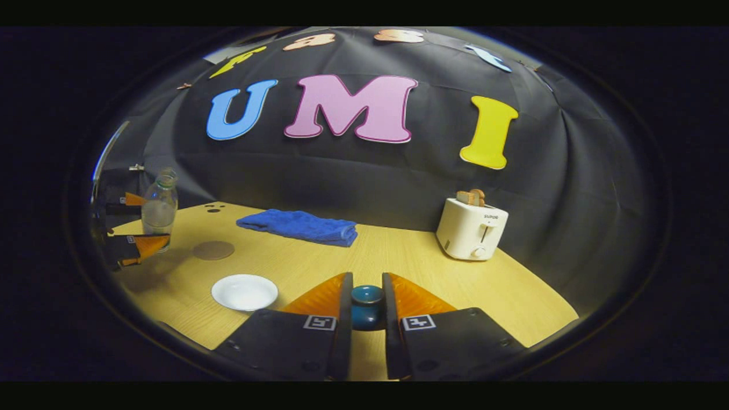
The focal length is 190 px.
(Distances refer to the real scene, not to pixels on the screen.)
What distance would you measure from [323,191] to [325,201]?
0.044m

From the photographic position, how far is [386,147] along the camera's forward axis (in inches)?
22.18

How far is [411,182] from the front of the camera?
591mm

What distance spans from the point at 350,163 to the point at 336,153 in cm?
5.8

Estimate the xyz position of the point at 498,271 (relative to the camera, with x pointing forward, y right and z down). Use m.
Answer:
(0.343, 0.335, 0.188)

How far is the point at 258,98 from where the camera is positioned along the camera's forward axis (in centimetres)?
53.7

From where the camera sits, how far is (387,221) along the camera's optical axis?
65.0 centimetres

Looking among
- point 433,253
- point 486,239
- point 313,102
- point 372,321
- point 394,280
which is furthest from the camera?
point 313,102

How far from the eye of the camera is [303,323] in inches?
2.41

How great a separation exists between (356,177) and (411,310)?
0.555m

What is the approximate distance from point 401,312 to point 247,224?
56.5cm

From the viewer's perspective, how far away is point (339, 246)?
1.542 feet

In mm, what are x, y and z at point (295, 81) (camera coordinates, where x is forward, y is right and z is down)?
(519, -265, -540)

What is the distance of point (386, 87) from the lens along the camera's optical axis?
0.508 m

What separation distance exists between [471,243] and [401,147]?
38.4 centimetres

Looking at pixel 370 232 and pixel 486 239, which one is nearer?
pixel 486 239

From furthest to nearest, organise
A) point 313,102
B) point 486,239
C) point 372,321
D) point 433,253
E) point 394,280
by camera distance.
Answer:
point 313,102, point 433,253, point 486,239, point 394,280, point 372,321

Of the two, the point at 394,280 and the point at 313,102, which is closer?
the point at 394,280

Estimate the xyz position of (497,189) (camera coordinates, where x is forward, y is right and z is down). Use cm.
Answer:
(54.0, 47.9, -6.8)

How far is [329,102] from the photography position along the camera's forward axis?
0.537 m

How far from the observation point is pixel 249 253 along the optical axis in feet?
1.132

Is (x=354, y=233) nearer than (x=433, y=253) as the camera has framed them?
No

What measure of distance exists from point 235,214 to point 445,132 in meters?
0.828
